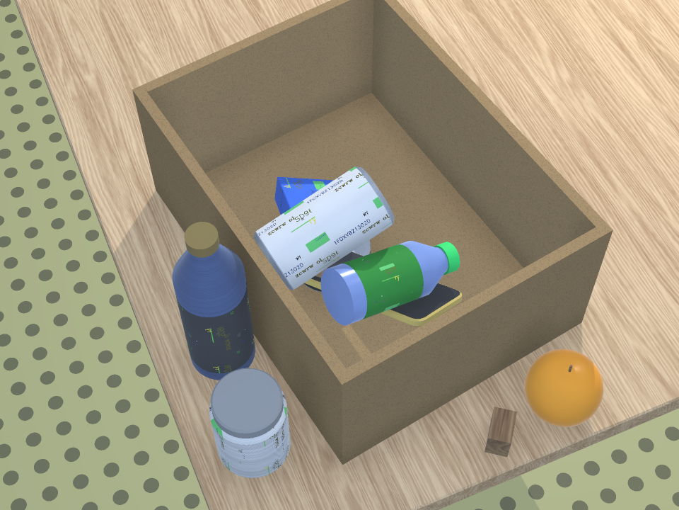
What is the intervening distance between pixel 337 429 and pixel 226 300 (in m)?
0.16

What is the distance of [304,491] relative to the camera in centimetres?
109.2

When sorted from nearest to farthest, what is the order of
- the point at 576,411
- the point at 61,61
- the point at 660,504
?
the point at 576,411
the point at 61,61
the point at 660,504

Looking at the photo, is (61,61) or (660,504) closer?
(61,61)

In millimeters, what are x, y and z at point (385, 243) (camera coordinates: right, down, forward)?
(50, -13, 1250)

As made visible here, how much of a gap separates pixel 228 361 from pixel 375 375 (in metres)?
0.20

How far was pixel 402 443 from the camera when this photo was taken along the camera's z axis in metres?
1.12

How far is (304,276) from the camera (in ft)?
3.46

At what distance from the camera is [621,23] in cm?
144.1

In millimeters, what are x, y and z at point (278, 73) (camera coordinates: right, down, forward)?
(-68, -201, 1248)

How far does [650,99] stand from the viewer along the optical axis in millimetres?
1369

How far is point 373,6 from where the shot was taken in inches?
49.40

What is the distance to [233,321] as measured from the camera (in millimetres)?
1077

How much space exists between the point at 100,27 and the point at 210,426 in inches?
22.93

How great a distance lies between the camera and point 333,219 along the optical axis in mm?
1042

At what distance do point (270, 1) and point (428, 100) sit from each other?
0.33 metres

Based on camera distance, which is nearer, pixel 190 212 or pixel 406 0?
pixel 190 212
